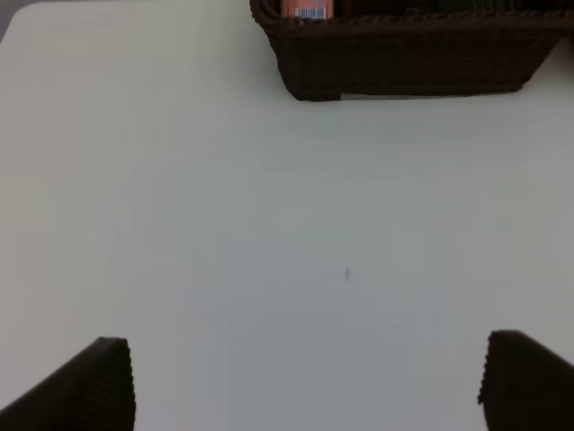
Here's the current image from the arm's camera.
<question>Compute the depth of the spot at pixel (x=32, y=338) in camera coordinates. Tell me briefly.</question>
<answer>About 39.0 cm.</answer>
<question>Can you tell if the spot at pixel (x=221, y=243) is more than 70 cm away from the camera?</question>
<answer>no</answer>
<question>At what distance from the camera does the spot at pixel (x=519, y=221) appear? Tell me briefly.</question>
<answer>Roughly 44.6 cm.</answer>
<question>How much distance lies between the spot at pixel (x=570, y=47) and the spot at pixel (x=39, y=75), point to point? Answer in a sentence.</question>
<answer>I'd say 54.7 cm.</answer>
